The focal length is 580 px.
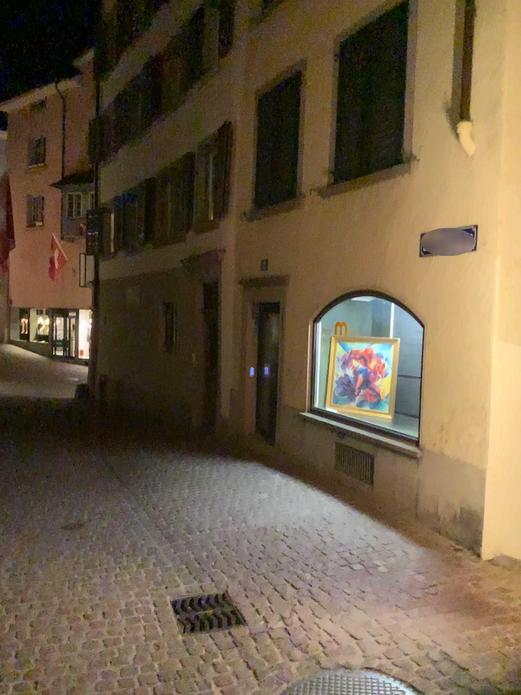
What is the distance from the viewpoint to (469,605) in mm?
3676

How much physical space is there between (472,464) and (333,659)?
7.02 feet

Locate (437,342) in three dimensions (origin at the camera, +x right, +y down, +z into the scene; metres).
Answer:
(1.47, 0.02, 4.77)

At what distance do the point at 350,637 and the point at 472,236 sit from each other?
121 inches

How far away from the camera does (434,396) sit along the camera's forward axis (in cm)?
482

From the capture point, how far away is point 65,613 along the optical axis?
348cm

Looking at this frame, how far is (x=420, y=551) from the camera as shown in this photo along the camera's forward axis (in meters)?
4.60

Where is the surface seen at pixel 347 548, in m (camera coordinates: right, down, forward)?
(0.69, 1.65, 4.56)

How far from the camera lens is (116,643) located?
319cm

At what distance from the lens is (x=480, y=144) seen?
14.8 feet

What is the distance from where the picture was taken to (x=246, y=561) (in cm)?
430

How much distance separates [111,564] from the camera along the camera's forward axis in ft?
13.8

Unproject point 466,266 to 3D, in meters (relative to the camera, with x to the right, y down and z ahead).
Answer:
(1.66, -0.59, 4.62)

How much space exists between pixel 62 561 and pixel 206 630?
139 cm

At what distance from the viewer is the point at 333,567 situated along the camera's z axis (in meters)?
4.20
